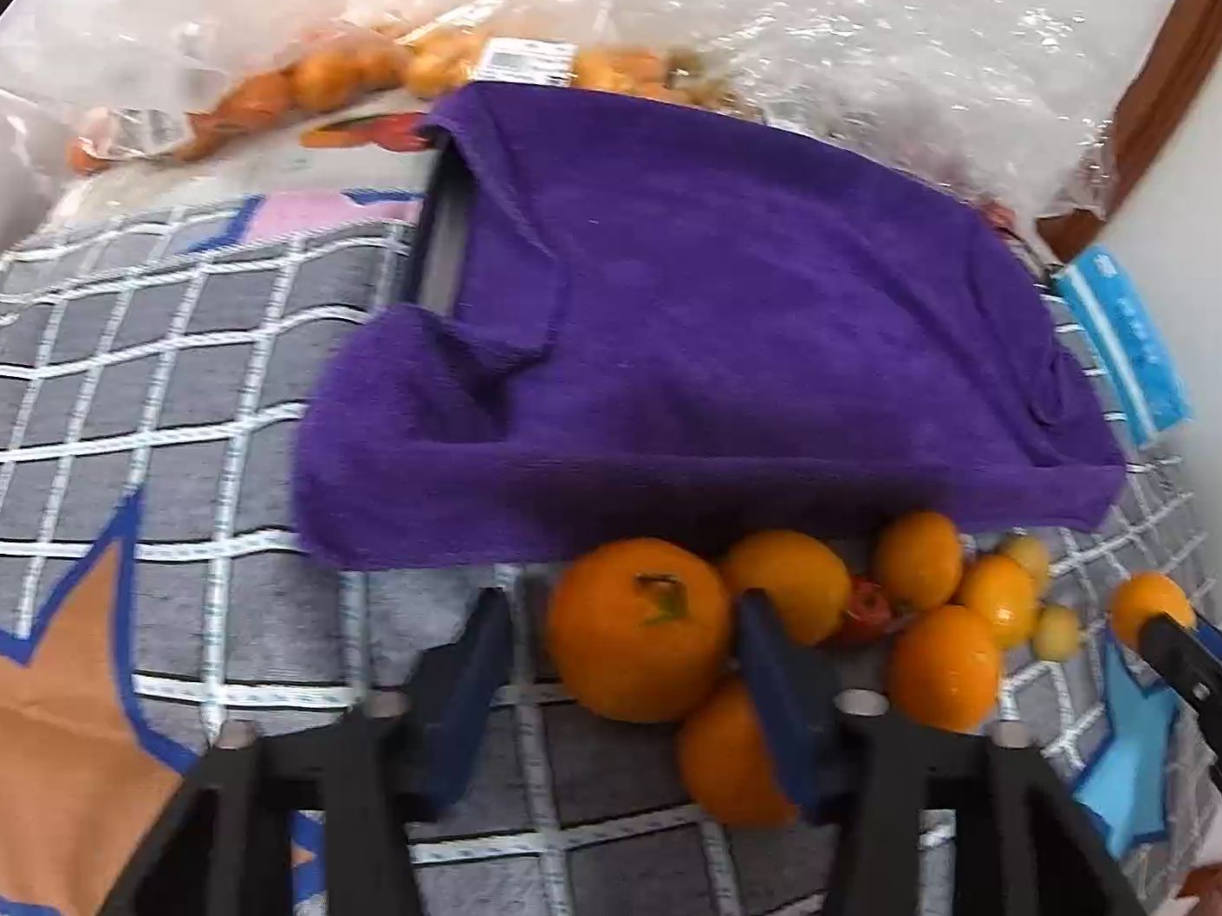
Compared with the small red fruit at pixel (869, 620), the large orange at pixel (638, 632) sits to the left in the photo.
Pushing the large orange at pixel (638, 632) to the purple cloth at pixel (710, 327) moves it, in depth from the camera, farther
The vertical direction in the picture that takes the purple cloth at pixel (710, 327) to the large orange at pixel (638, 632) is down.
